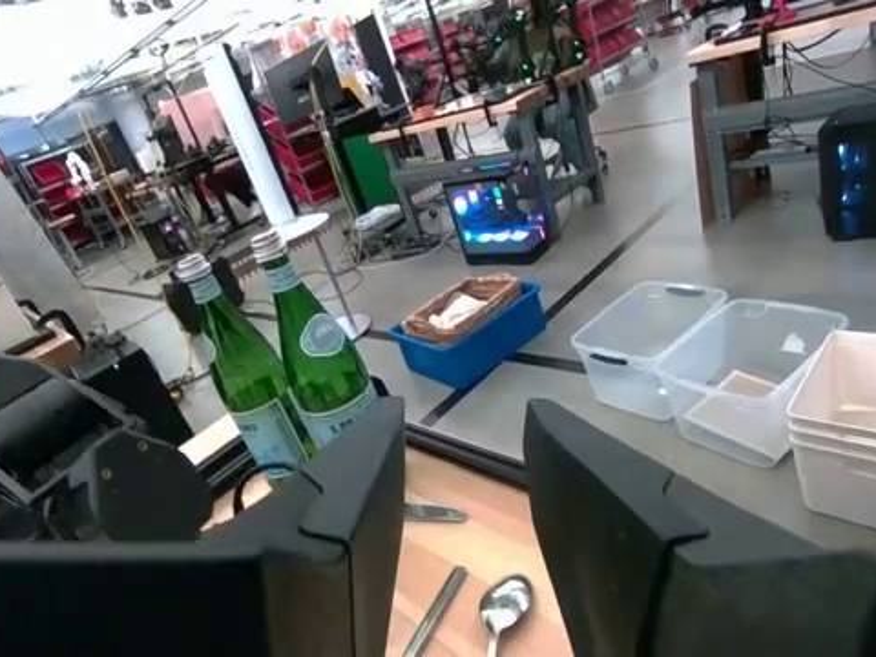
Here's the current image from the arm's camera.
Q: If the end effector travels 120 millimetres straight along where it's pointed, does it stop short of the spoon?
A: Yep
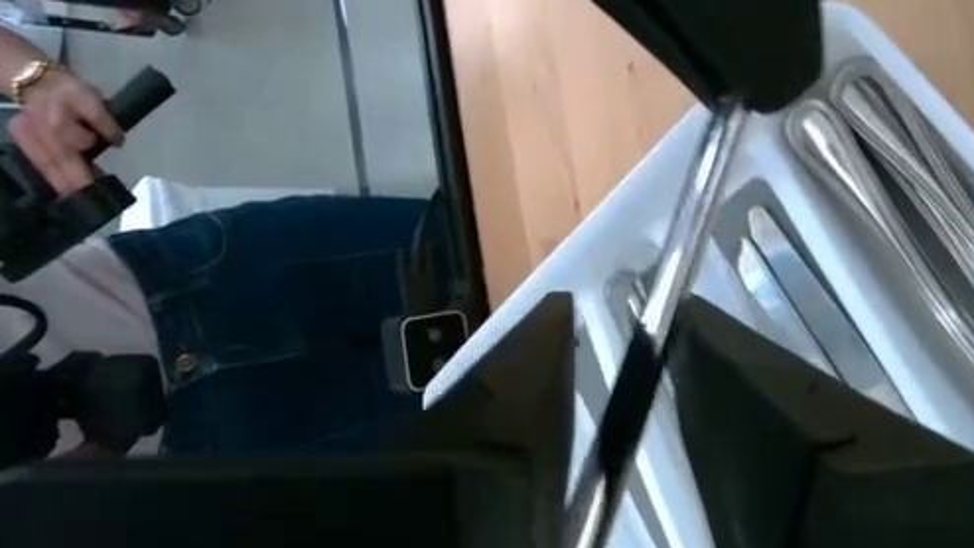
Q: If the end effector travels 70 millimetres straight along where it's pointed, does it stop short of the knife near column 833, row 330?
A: Yep
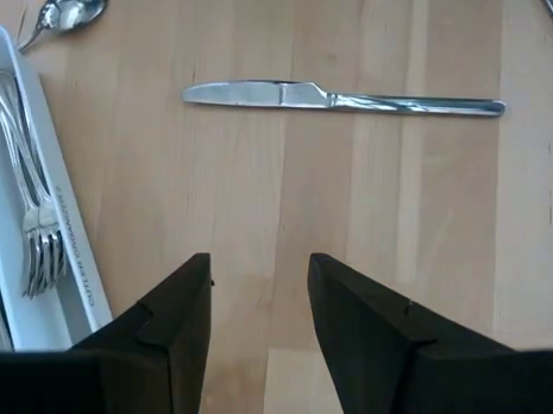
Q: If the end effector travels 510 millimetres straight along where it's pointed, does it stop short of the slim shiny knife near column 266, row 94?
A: Nope
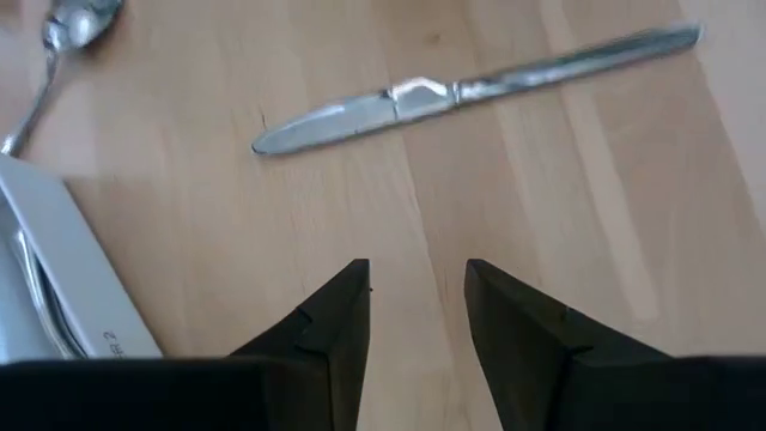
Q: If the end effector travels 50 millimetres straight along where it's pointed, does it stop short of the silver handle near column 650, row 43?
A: Yep
